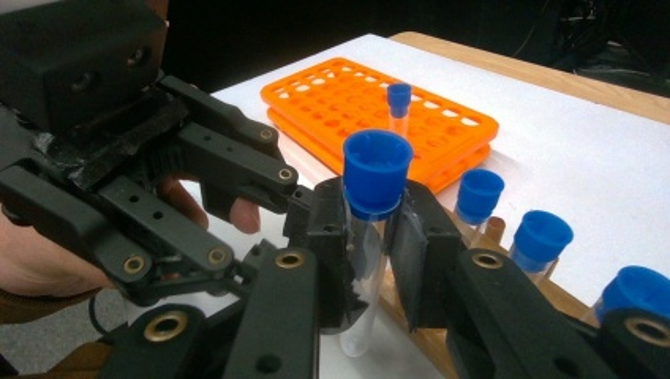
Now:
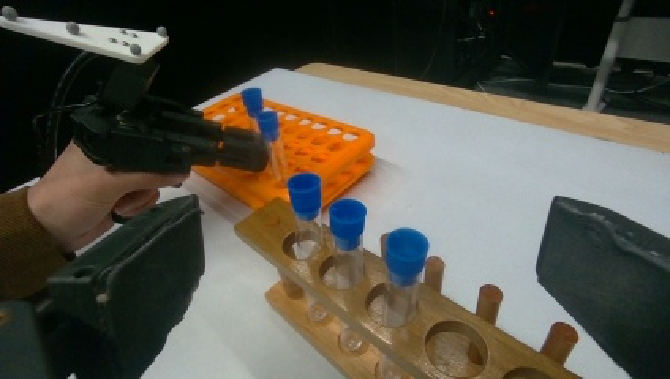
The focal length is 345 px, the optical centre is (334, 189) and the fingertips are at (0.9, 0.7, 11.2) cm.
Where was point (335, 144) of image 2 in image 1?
[452, 128]
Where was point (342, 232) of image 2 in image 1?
[532, 251]
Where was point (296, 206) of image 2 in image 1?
[465, 207]
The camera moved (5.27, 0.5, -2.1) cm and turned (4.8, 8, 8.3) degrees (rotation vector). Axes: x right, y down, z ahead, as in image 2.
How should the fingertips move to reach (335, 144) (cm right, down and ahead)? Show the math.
In image 1: (452, 128)
Lens distortion: small
Without the rotation = (452, 128) rotated by (-4.8, -8, -8.3) degrees = (392, 147)
Shift in x = 392 - 335 = 57 px
Pixels from centre = 392 - 334 = 58 px
Depth = (focal length · move right - pixels from centre · move ahead) / shift = (345 · 5.27 - 58 · (-2.1)) / 57 = (1818.15 - (-121.8)) / 57 = 1939.95 / 57 = 34.0 cm
Right of the camera = (x - centre x) · depth / focal length = (335 - 334) · 34.0 / 345 = 0.1 cm
Down from the camera = (y - centre y) · depth / focal length = (144 - 189) · 34.0 / 345 = -4.4 cm
From the fingertips = (right, down, depth) - fingertips = (0.1, -4.4, 34.0) - (0.9, 0.7, 11.2) = (-0.8, -5.1, 22.8) cm
Between the fingers? no
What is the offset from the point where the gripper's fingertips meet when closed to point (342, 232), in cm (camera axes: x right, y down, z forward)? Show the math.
In image 1: (532, 251)
Lens distortion: small
Without the rotation = (532, 251) rotated by (-4.8, -8, -8.3) degrees = (483, 251)
Shift in x = 483 - 342 = 141 px
Pixels from centre = 483 - 334 = 149 px
Depth = (focal length · move right - pixels from centre · move ahead) / shift = (345 · 5.27 - 149 · (-2.1)) / 141 = (1818.15 - (-312.9)) / 141 = 2131.05 / 141 = 15.1 cm
Right of the camera = (x - centre x) · depth / focal length = (342 - 334) · 15.1 / 345 = 0.4 cm
Down from the camera = (y - centre y) · depth / focal length = (232 - 189) · 15.1 / 345 = 1.9 cm
From the fingertips = (right, down, depth) - fingertips = (0.4, 1.9, 15.1) - (0.9, 0.7, 11.2) = (-0.5, 1.2, 3.9) cm
Between the fingers? no
